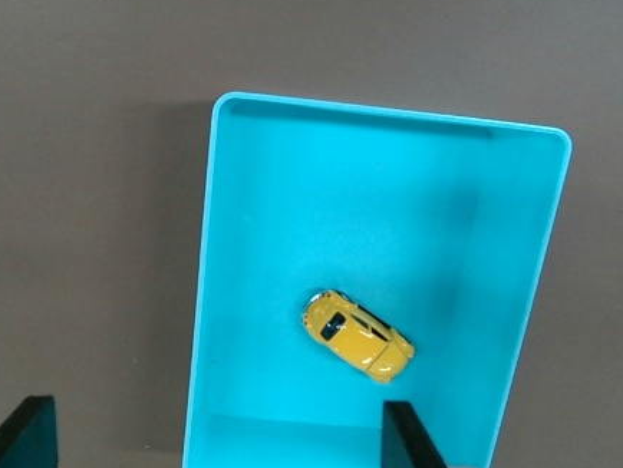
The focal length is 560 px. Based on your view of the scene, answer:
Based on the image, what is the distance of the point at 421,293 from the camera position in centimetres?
52.2

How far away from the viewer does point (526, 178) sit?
0.433 m

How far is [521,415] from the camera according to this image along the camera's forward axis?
0.573m

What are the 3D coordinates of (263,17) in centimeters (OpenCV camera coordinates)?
(-3.8, -17.2, 43.4)

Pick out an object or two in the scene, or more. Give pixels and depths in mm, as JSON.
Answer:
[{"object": "yellow beetle car", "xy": [356, 338], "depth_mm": 489}, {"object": "turquoise bin", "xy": [372, 193], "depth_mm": 488}]

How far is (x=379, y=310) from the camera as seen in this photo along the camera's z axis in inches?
20.61

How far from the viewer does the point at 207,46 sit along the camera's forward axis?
435 millimetres

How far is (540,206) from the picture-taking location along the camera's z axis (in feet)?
1.363

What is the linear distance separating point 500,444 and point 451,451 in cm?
8.8

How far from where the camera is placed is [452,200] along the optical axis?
19.60 inches

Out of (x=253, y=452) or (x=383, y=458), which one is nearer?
(x=383, y=458)

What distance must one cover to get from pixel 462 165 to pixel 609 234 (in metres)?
0.153

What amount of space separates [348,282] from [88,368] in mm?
254

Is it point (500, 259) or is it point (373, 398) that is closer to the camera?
point (500, 259)

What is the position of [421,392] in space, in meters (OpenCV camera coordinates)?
(0.105, 0.153, 0.555)

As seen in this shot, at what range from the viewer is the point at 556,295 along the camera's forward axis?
0.537 metres

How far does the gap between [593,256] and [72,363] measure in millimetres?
489

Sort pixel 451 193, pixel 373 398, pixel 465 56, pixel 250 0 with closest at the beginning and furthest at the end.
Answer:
pixel 250 0, pixel 465 56, pixel 451 193, pixel 373 398
